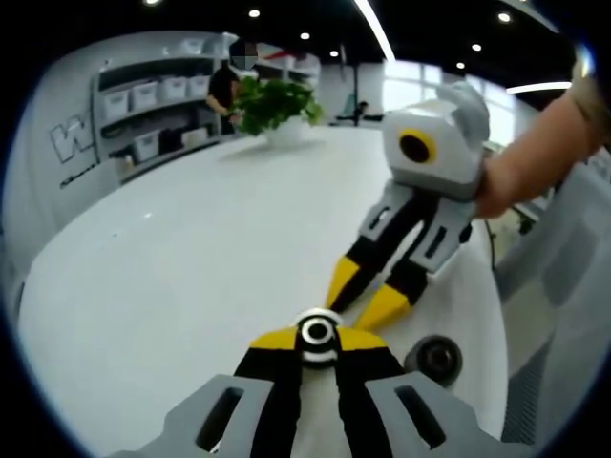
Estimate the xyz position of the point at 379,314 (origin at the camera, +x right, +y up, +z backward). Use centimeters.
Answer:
(4.3, -5.2, -11.9)

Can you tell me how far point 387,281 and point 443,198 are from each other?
0.075 m

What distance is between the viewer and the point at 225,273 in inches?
7.54

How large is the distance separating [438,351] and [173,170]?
88.1 centimetres

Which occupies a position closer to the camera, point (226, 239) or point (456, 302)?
point (456, 302)

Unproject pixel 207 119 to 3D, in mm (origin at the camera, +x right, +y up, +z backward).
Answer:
(-1455, 1582, -2196)

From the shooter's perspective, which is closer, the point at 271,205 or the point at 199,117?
the point at 271,205

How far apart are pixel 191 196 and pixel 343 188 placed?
0.316 metres

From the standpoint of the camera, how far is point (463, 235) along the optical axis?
114 millimetres

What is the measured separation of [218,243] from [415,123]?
0.239 metres

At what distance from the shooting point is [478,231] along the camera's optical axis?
0.241 m

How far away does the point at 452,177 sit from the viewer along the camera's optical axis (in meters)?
0.107

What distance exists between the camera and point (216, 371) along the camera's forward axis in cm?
10.8

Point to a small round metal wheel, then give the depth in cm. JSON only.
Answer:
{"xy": [316, 330], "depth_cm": 12.2}

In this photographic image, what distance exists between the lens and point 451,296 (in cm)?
15.5

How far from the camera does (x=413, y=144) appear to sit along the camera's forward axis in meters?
0.113

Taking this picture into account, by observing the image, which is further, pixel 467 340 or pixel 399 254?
pixel 399 254

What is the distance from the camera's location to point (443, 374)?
83 millimetres
